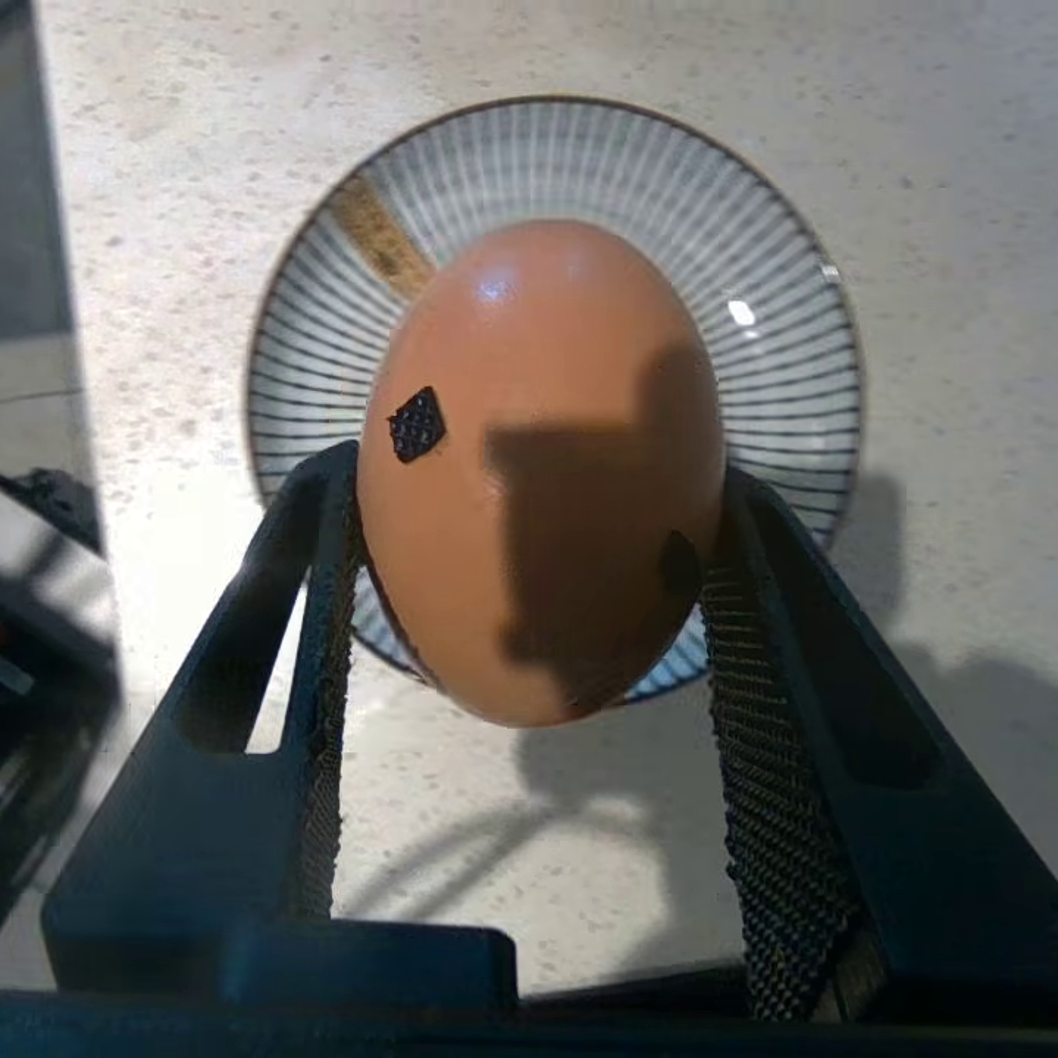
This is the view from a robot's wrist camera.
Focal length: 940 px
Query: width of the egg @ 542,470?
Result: 42mm.
